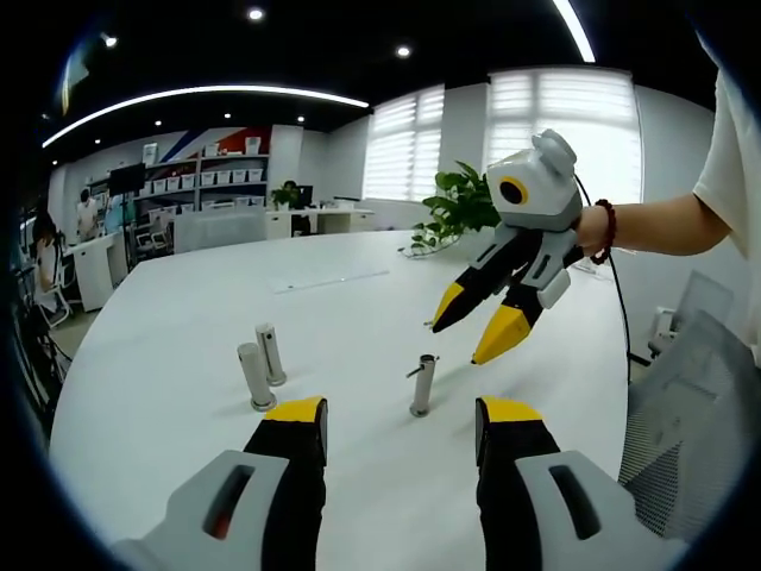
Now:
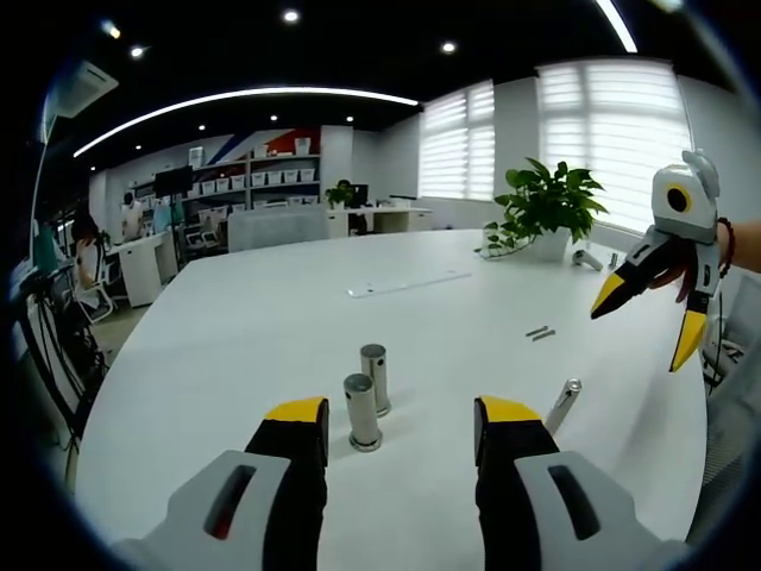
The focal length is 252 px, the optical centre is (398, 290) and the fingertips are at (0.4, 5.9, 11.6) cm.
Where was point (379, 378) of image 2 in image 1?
[271, 352]
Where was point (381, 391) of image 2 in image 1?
[275, 365]
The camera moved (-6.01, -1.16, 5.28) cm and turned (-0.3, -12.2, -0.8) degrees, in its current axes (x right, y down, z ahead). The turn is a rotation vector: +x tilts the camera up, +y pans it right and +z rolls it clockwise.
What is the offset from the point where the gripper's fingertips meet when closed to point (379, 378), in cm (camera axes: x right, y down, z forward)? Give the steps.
In image 1: (271, 352)
Lens distortion: too large to triangulate
Estimated depth ≈ 18.7 cm
Right of the camera ≈ -1.4 cm
Down from the camera ≈ 6.9 cm
Offset = (right, down, depth) - fingertips = (-1.4, 6.9, 18.7) - (0.4, 5.9, 11.6) = (-1.8, 1.0, 7.1) cm
If I closed now, would that point be between the fingertips? no
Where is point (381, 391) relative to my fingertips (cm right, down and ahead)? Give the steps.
In image 1: (275, 365)
Lens distortion: too large to triangulate
Estimated depth ≈ 19.4 cm
Right of the camera ≈ -1.4 cm
Down from the camera ≈ 8.3 cm
Offset = (right, down, depth) - fingertips = (-1.4, 8.3, 19.4) - (0.4, 5.9, 11.6) = (-1.8, 2.4, 7.8) cm
If I closed now, would that point be between the fingertips? no
